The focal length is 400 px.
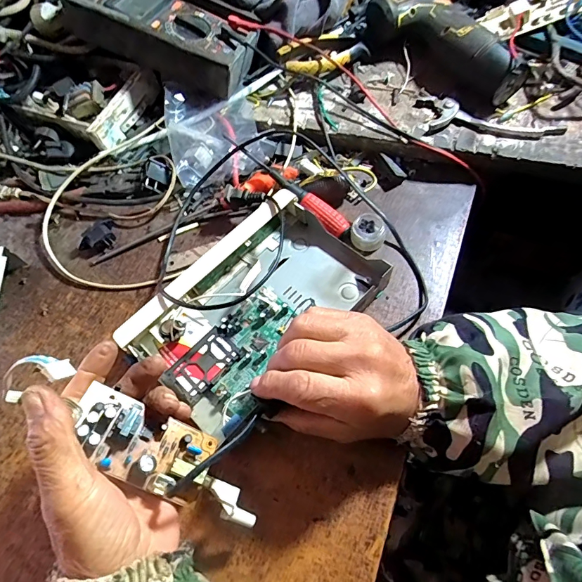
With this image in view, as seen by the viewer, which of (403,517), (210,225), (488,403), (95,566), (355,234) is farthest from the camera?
(403,517)

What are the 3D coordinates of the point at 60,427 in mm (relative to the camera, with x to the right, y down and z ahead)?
(-126, 75, 216)

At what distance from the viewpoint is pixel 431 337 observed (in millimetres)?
316

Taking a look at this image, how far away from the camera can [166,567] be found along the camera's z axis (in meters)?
0.232

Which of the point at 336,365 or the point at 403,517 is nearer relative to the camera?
the point at 336,365

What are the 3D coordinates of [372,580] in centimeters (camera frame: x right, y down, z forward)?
(5.8, 20.7, 28.4)

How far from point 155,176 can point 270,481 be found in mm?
347

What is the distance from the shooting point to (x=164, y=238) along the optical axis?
0.442 meters

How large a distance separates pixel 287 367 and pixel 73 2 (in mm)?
489

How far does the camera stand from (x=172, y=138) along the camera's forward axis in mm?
480

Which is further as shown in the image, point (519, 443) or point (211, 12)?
point (211, 12)

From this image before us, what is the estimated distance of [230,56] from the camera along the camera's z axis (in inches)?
18.21

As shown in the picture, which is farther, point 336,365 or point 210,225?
point 210,225

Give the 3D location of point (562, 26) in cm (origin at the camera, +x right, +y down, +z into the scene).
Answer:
(31.5, -30.7, 46.0)

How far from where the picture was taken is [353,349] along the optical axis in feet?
0.867

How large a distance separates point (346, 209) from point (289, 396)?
25.3cm

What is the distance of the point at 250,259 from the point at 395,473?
241 millimetres

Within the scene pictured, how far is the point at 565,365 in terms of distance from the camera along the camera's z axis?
300mm

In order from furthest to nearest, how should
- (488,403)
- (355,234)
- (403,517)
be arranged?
(403,517), (355,234), (488,403)

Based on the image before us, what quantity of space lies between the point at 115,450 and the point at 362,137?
0.392 m

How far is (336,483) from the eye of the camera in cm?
31.6

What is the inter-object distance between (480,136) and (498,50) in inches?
3.35

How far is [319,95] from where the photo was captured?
48.6 centimetres
